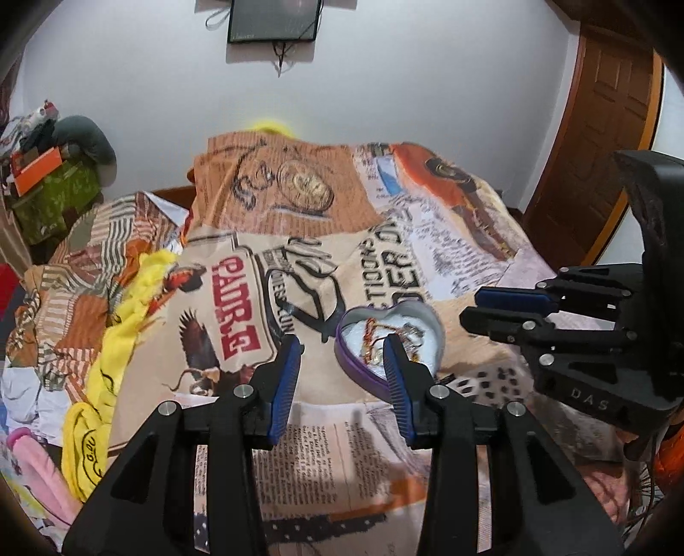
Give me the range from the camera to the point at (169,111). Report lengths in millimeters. 899 mm
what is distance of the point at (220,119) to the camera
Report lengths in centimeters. 103.2 cm
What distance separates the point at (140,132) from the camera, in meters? 0.904 m
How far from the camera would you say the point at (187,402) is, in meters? 0.183 m
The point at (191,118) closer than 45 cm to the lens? no
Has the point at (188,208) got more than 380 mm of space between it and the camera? yes
